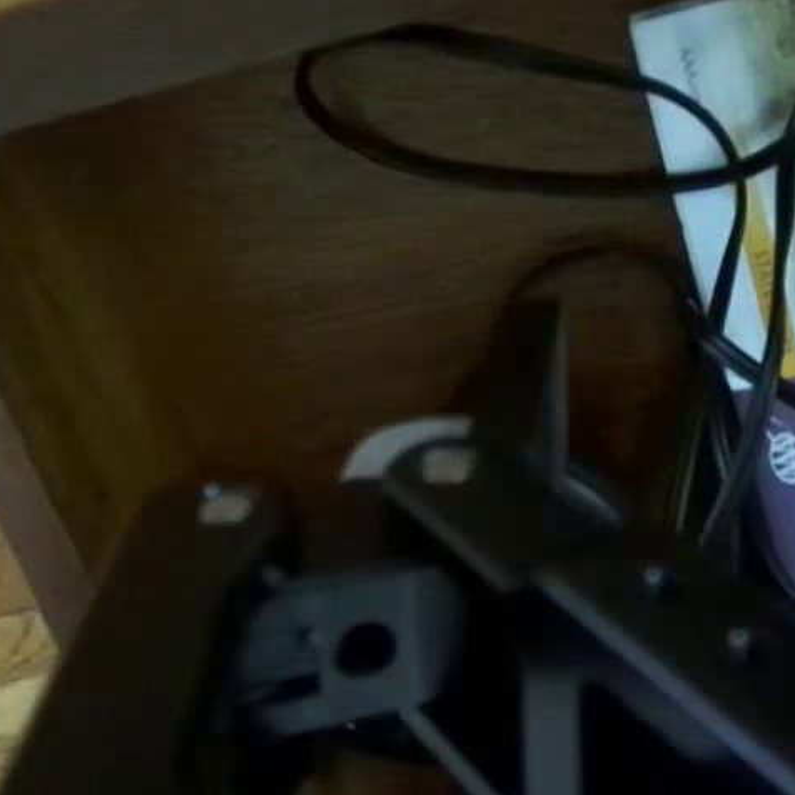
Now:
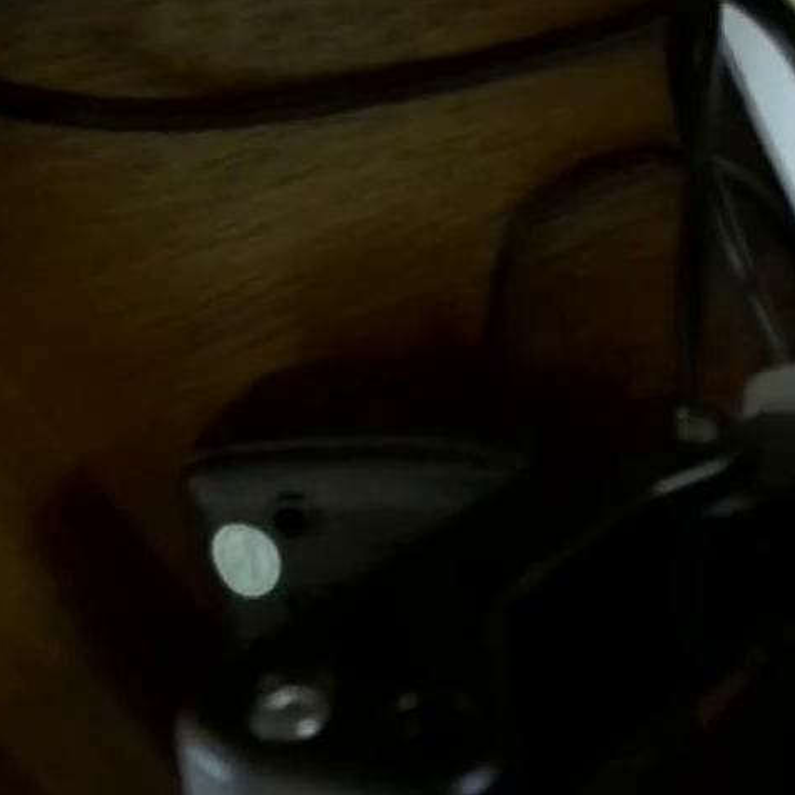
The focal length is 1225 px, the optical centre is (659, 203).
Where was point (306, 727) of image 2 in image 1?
on the gripper
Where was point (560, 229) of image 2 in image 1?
[547, 284]
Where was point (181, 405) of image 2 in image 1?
[265, 357]
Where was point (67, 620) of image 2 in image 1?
[170, 483]
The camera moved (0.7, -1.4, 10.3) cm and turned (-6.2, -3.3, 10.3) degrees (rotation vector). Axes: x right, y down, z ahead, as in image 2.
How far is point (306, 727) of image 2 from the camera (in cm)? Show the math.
Same point in image 1: it moves with the camera, so can't triangulate
Depth ≈ 8.2 cm
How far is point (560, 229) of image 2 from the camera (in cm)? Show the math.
Same point in image 1: (547, 284)
Lens distortion: small
Without the rotation = (547, 284) rotated by (6.2, 3.3, -10.3) degrees = (622, 164)
Parallax in y = 164 - 229 = -65 px
Pixels from centre = 164 - 203 = -39 px
Depth = (focal length × move down - pixels from centre × move ahead) / parallax = (1225 × (-1.4) - (-39) × 10.3) / (-65) = (-1715 - (-401.7)) / (-65) = -1313.3 / (-65) = 20.2 cm
